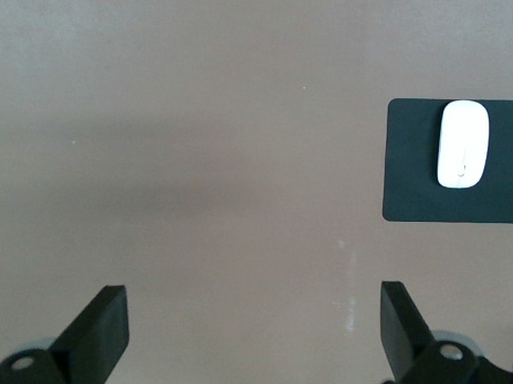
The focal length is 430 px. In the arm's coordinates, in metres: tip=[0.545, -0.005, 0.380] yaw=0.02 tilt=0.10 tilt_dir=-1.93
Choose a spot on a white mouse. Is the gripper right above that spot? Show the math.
White mouse: at (464, 118)
Where the gripper would land: (287, 121)
Error right in the picture ≈ 0.220 m
Error up in the picture ≈ 0.004 m
Picture right, in the arm's axes = (cos(yaw), sin(yaw)) = (cos(0.02), sin(0.02)) = (1.000, 0.020)
Picture up, in the arm's axes = (-sin(yaw), cos(yaw)) = (-0.020, 1.000)
Move = error right × picture right + error up × picture up = 0.220 × (1.000, 0.020) + 0.004 × (-0.020, 1.000) = (0.220, 0.008) m
Goal = tip + move = (0.545, -0.005) + (0.220, 0.008) = (0.765, 0.003) m
Distance to move = √(0.220² + 0.008²) = 0.220 m
Lined up (within 0.02 m)? 0.220 ≥ 0.02, so no
